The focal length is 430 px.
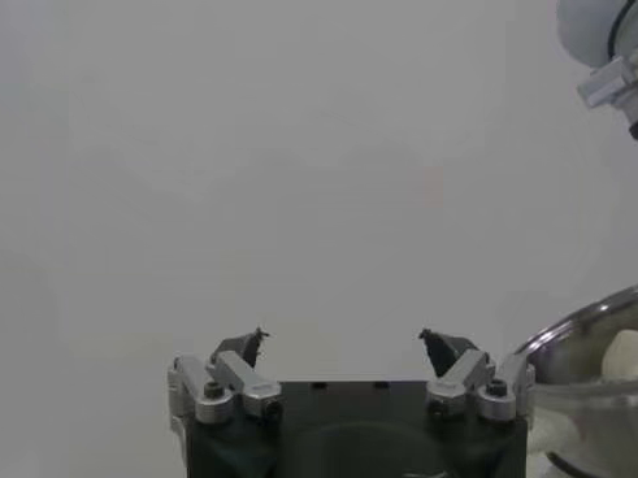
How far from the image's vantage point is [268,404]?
0.147 metres

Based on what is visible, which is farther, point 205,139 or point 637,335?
point 205,139

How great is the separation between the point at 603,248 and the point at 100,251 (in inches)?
30.02

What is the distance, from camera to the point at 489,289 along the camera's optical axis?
2.079ft

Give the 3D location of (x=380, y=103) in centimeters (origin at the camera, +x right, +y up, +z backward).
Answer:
(9.7, 21.6, -68.1)

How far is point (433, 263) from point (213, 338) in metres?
0.347

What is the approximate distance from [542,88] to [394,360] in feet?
1.611

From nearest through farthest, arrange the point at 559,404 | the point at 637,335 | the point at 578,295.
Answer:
the point at 559,404, the point at 637,335, the point at 578,295

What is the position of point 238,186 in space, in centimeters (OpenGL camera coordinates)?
(-12.4, 8.1, -66.2)

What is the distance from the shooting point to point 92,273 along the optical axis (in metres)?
0.646

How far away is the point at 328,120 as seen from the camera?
0.677m

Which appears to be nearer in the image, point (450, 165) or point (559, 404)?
point (559, 404)

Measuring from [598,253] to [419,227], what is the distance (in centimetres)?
27.2

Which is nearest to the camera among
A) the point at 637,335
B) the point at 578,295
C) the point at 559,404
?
the point at 559,404

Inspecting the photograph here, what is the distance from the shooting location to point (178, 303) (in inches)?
25.29

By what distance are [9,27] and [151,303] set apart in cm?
49.8

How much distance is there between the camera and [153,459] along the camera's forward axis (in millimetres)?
621

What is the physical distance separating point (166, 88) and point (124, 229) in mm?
232

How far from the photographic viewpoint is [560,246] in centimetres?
64.1

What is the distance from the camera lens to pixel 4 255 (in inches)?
25.36

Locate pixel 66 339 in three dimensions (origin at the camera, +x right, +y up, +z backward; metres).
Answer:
(-0.378, -0.151, -0.636)

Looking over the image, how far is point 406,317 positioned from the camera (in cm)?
63.3

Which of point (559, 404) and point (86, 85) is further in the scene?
point (86, 85)
